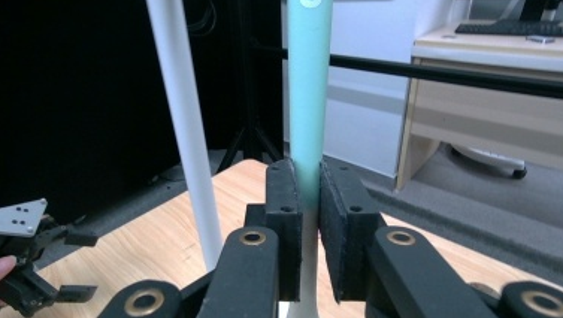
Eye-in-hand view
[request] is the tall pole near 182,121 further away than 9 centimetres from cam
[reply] yes
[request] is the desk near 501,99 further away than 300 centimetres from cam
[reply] no
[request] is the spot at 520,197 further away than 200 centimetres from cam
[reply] no
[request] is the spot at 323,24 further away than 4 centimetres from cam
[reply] yes
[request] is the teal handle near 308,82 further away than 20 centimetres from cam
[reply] no
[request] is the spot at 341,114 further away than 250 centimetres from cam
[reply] no
